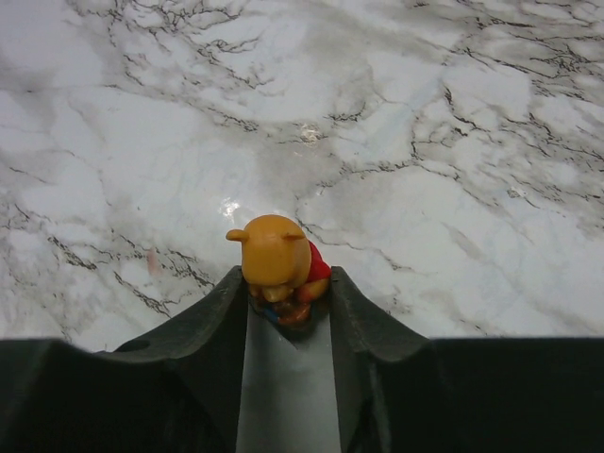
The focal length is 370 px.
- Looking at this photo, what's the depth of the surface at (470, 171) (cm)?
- approximately 16.4cm
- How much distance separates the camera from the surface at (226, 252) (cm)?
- approximately 16.4cm
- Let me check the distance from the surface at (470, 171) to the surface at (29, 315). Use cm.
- approximately 20.8cm
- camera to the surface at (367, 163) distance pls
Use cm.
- approximately 17.1cm
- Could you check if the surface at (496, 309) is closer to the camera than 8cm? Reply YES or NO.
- NO
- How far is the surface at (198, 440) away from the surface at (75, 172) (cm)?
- approximately 16.7cm
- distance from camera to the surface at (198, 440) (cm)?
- approximately 7.6cm
